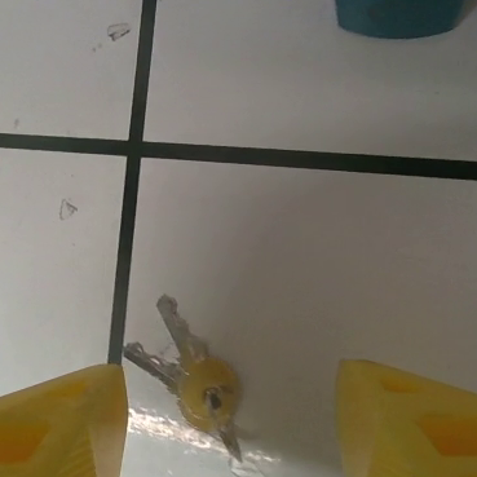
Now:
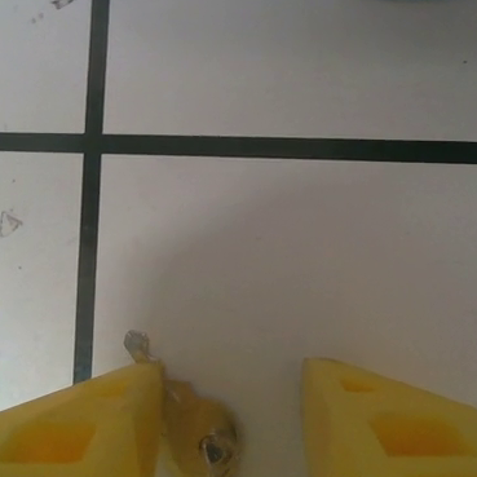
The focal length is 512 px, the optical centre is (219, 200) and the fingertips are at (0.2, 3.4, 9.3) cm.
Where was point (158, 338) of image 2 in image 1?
[182, 304]
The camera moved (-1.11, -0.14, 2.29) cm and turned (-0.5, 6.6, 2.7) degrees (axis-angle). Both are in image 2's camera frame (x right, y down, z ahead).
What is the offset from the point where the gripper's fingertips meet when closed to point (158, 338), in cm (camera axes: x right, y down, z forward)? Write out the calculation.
In image 1: (182, 304)
Lens distortion: small
Corrected for the turn = (182, 304) rotated by (0.5, -6.6, -2.7) degrees = (127, 304)
Disparity in y = 304 − 338 = -34 px
Pixels from centre = 304 − 200 = 104 px
Depth = (focal length × move down − pixels from centre × move ahead) ÷ disparity = (512 × (-0.14) − 104 × 2.29) ÷ (-34) = (-71.68 − 238.16) ÷ (-34) = -309.84 ÷ (-34) = 9.1 cm
Right of the camera = (x − centre x) × depth ÷ focal length = (158 − 219) × 9.1 ÷ 512 = -1.1 cm
Down from the camera = (y − centre y) × depth ÷ focal length = (338 − 200) × 9.1 ÷ 512 = 2.5 cm
Offset = (right, down, depth) − fingertips = (-1.1, 2.5, 9.1) − (0.2, 3.4, 9.3) = (-1.3, -0.9, -0.2) cm
Between the fingers? yes
